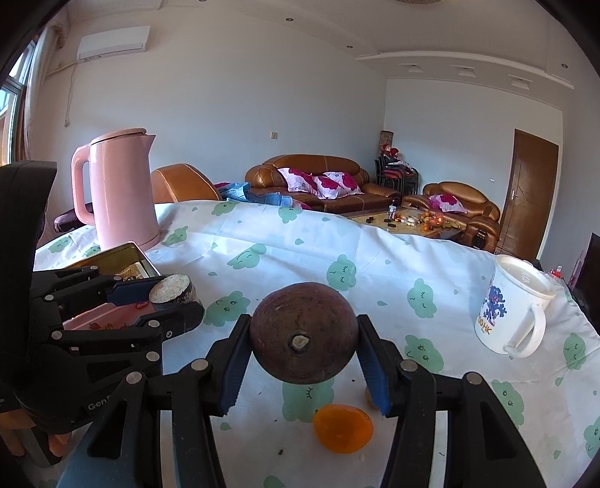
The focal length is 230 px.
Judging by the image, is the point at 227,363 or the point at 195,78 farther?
the point at 195,78

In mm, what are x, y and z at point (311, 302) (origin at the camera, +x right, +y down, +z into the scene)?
(5, 24, 94)

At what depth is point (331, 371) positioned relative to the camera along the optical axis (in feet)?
0.287

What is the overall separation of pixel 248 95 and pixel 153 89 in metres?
1.131

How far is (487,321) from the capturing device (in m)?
0.197

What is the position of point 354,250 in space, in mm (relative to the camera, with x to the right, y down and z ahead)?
(82, 9, 344)

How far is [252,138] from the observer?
8.509 ft

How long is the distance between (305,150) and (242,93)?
122.0 cm

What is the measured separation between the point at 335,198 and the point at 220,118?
161.4 centimetres

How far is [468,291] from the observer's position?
0.269 metres

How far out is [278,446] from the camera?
0.112 metres

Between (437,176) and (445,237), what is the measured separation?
2.506 m

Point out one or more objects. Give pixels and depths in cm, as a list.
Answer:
- tangerine (343, 428): 10.7 cm
- round brown fruit (303, 332): 8.6 cm

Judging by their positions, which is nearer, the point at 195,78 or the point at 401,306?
the point at 401,306

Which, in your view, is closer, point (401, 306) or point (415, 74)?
point (401, 306)

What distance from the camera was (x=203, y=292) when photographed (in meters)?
0.272

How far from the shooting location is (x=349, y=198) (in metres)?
2.736

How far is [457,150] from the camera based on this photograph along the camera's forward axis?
3.079 m
